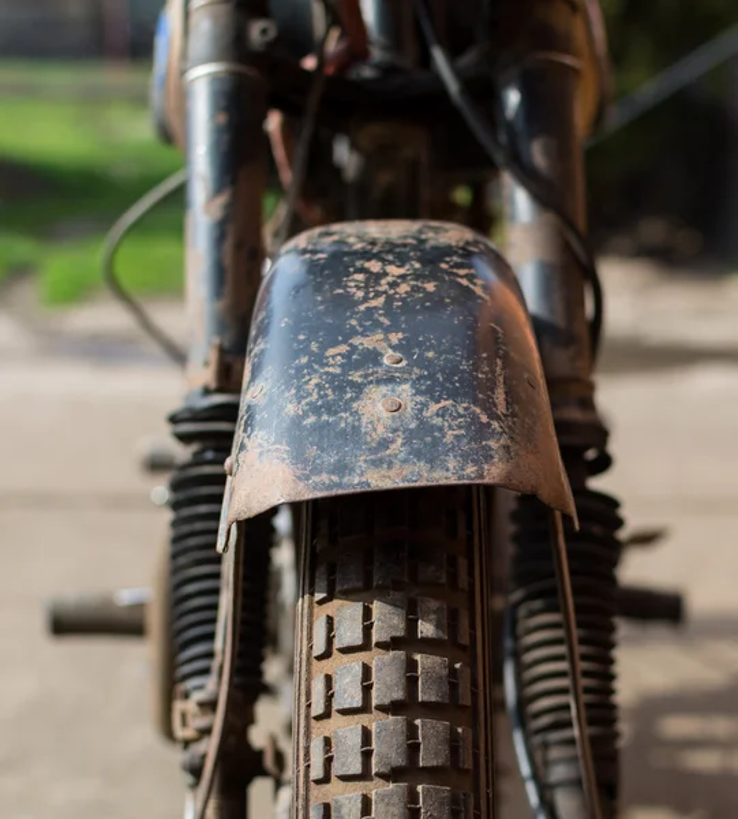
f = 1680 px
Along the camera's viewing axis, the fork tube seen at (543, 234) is 98.3cm out.
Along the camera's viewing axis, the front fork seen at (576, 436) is 93.6cm out.
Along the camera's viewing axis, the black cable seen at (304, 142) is 101.3cm out.
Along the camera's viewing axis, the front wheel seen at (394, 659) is 80.2cm out.
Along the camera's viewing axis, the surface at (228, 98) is 97.2cm out.
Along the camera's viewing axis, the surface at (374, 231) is 92.0cm out.
